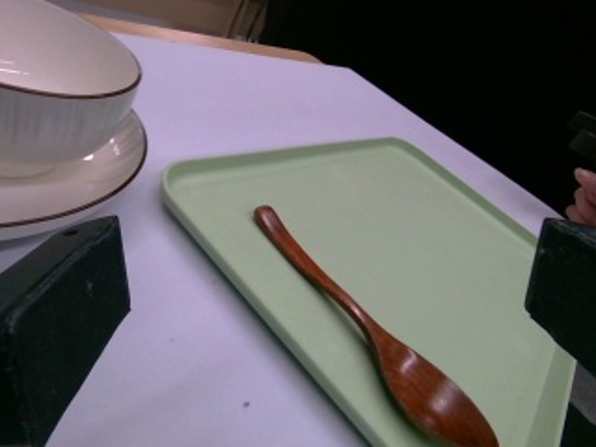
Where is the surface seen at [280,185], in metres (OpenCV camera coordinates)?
(-0.014, -0.031, 0.324)

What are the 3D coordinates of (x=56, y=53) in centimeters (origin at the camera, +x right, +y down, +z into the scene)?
(-13.8, -9.8, 22.6)

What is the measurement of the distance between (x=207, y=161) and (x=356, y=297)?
0.14m

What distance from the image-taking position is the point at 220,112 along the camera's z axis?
38.5 centimetres

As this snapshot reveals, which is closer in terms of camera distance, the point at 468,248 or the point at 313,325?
the point at 313,325

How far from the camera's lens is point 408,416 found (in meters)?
0.20

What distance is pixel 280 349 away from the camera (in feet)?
0.67

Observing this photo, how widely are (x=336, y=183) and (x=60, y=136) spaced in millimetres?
240

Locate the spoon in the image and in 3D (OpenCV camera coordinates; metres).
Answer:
[365, 328], at (0.037, 0.058, 0.224)

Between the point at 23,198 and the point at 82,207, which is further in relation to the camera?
the point at 23,198

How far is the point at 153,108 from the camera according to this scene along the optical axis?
1.099 feet

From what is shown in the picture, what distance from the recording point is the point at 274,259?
252mm

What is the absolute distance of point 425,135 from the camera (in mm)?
638

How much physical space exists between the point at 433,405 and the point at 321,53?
1.52 m

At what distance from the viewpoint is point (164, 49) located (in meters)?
0.45

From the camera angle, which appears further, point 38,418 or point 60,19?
point 60,19

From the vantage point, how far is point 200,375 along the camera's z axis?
0.578 feet

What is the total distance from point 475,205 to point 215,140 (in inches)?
12.39
